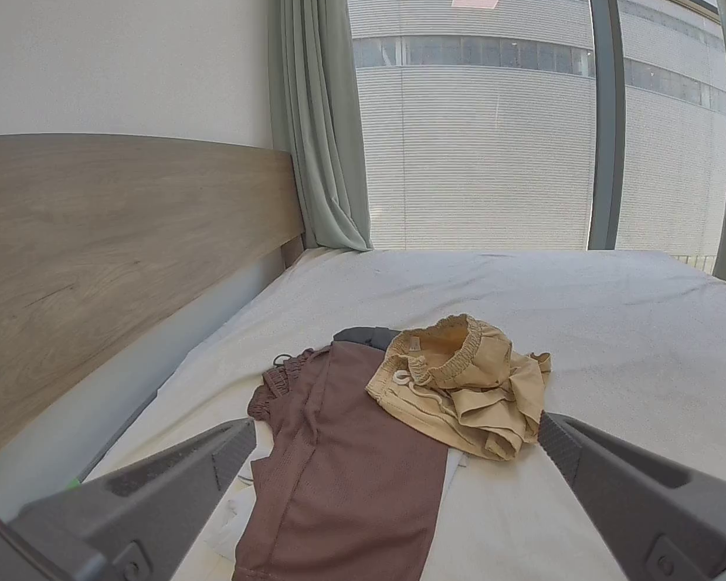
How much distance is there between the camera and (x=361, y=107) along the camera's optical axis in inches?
52.48

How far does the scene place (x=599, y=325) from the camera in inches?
25.27

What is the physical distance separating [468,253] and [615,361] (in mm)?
896

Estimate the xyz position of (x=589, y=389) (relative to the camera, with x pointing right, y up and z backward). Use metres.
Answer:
(0.409, -0.190, -0.456)

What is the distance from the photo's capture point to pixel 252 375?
560mm

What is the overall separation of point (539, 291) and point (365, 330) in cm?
61.7

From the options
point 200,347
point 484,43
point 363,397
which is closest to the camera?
point 363,397

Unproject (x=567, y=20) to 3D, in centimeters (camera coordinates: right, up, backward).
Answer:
(105.7, 141.8, -100.9)

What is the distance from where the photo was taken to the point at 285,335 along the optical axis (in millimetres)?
701

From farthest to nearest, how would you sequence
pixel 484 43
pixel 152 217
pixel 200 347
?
pixel 484 43, pixel 200 347, pixel 152 217

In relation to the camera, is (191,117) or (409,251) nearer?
(191,117)

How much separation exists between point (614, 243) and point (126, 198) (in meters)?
1.968

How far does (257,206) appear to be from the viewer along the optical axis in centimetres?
103.3

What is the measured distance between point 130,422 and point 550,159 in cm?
187.2

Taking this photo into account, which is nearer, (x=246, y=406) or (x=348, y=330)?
(x=246, y=406)

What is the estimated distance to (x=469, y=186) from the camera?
1424mm

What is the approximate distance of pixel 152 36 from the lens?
1.648 ft

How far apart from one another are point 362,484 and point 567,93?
6.042 ft

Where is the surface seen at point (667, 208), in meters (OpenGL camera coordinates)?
(1.719, 0.440, -1.181)

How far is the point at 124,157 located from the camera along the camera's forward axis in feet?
1.569

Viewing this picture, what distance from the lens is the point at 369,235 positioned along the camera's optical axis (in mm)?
1469

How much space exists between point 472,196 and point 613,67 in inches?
40.66
